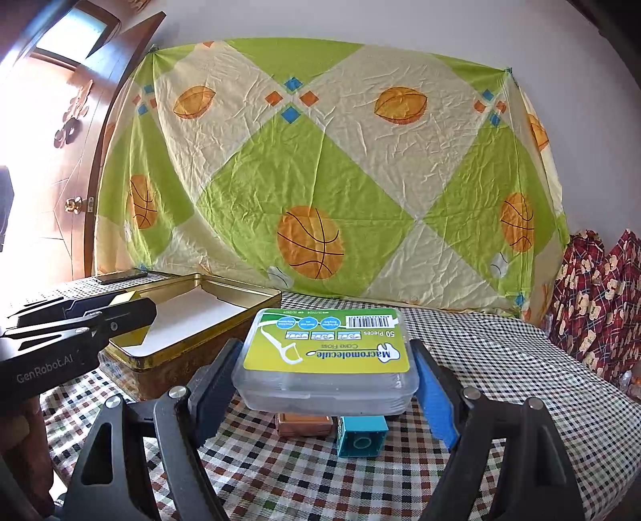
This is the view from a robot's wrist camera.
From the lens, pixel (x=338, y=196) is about 51.8 cm away.
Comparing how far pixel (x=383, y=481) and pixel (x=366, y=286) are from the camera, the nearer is pixel (x=383, y=481).
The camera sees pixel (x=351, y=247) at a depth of 53.4 cm.
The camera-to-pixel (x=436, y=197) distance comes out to 50.4 cm.
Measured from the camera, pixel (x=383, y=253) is 53.2 cm away.
